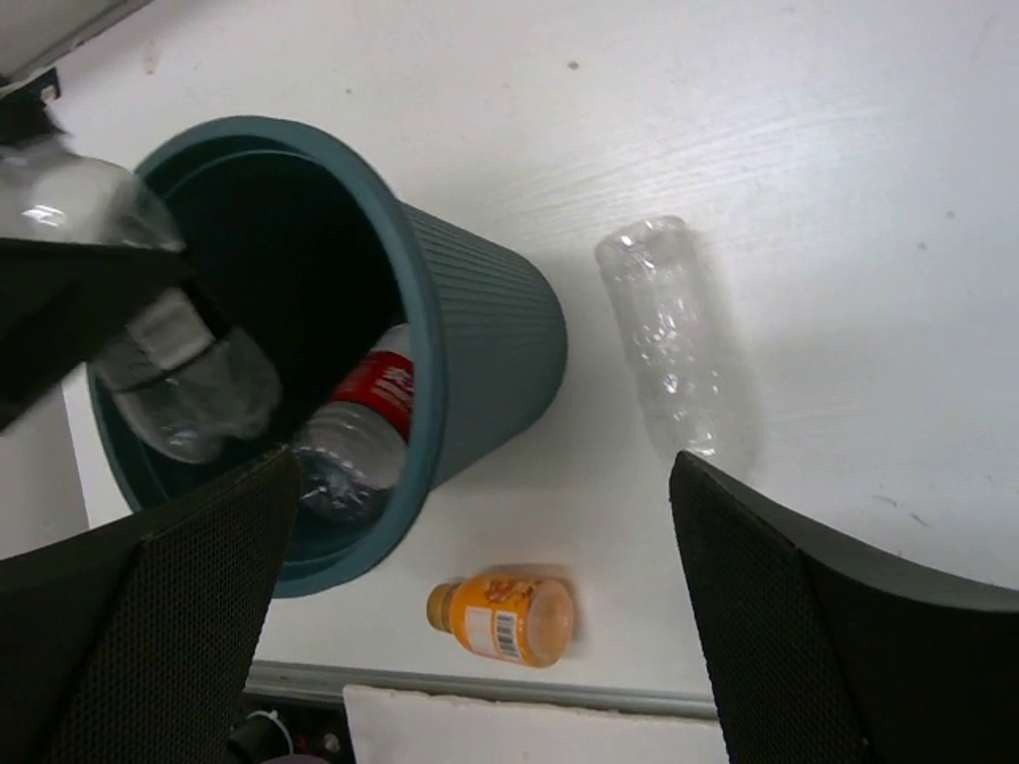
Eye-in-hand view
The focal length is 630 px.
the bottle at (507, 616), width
0.062 m
